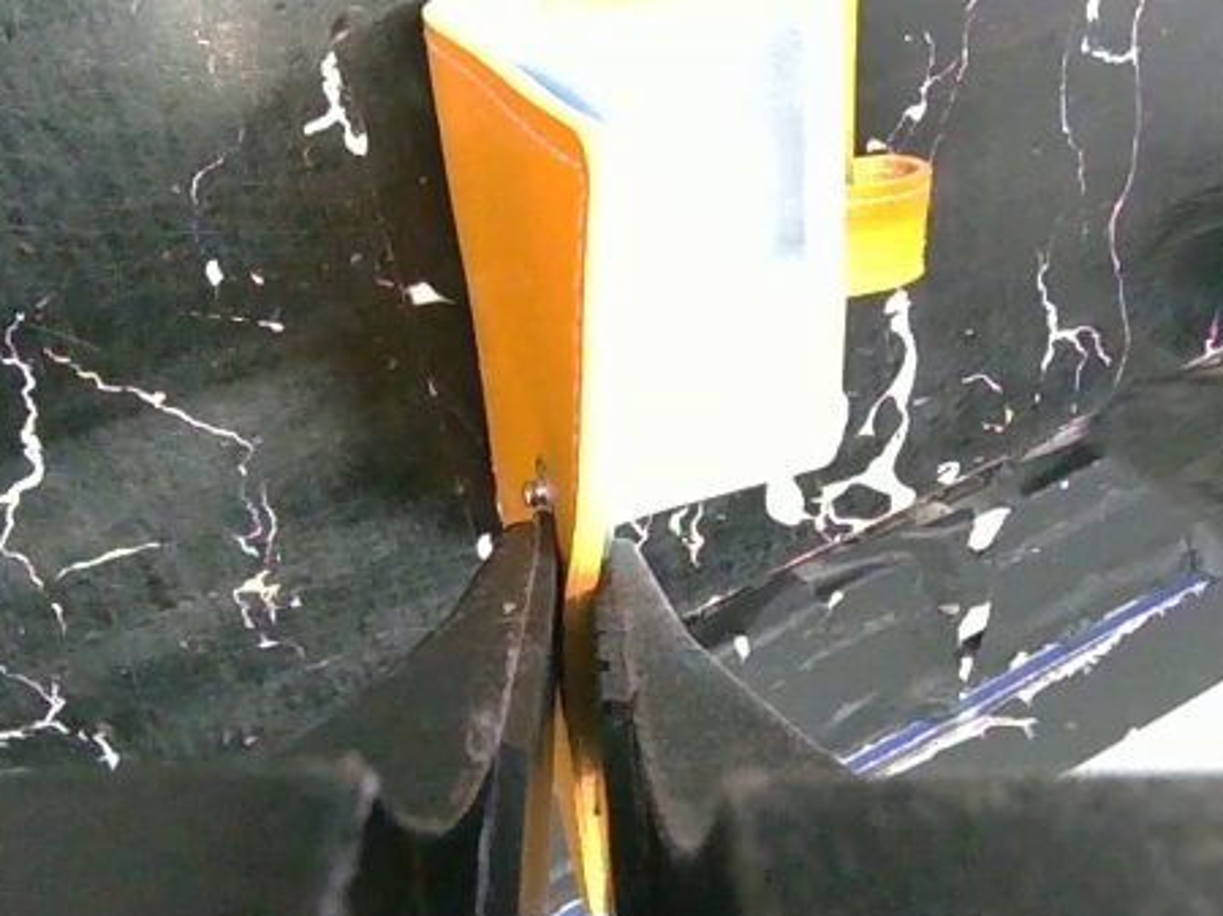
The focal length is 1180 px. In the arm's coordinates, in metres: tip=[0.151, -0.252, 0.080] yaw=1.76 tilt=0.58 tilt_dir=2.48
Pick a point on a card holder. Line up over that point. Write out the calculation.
Card holder: at (683, 229)
Spot straight below the gripper: (406, 341)
Gap right in the image ≈ 0.045 m
Gap up in the image ≈ 0.018 m
Image right, in the arm's axes = (cos(yaw), sin(yaw)) = (cos(1.76), sin(1.76)) = (-0.188, 0.982)
Image up, in the arm's axes = (-sin(yaw), cos(yaw)) = (-0.982, -0.188)
Move = gap right × image right + gap up × image up = 0.045 × (-0.188, 0.982) + 0.018 × (-0.982, -0.188) = (-0.026, 0.041) m
Target = tip + move = (0.151, -0.252) + (-0.026, 0.041) = (0.125, -0.211) m
Distance to move = √((-0.026)² + 0.041²) = 0.049 m
Lined up before the move (within 0.02 m)? 0.049 ≥ 0.02, so no
